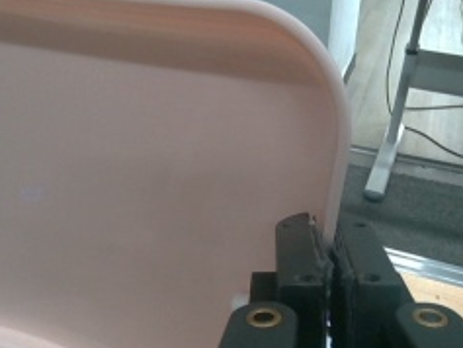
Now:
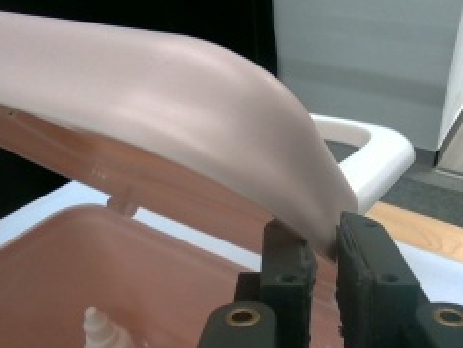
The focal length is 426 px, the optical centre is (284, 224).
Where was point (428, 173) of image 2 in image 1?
hidden
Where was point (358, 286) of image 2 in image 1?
on the gripper
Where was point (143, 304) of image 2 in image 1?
out of view
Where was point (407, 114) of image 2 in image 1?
hidden
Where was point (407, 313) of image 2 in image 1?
on the gripper
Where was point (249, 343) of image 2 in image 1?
on the gripper
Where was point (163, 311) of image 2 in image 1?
out of view
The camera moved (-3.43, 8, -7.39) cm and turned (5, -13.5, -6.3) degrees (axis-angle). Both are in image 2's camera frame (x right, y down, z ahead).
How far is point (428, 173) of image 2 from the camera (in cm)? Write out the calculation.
Match in image 1: hidden, so can't triangulate
Depth by eye ≈ 171.0 cm
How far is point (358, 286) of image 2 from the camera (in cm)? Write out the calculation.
Match in image 1: it moves with the camera, so can't triangulate
Depth by eye ≈ 7.9 cm
